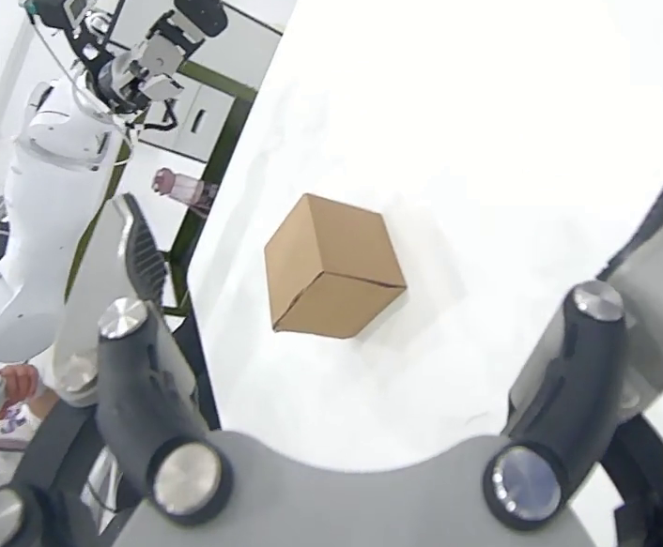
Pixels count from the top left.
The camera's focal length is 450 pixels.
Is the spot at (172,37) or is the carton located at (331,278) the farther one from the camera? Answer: the spot at (172,37)
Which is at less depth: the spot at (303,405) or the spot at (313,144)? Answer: the spot at (303,405)
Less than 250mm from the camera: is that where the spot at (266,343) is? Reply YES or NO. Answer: NO
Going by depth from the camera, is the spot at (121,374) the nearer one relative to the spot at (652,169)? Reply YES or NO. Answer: YES
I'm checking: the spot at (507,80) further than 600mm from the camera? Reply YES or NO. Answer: NO
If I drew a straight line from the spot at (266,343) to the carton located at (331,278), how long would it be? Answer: 252mm
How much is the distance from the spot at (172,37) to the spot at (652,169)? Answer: 456mm
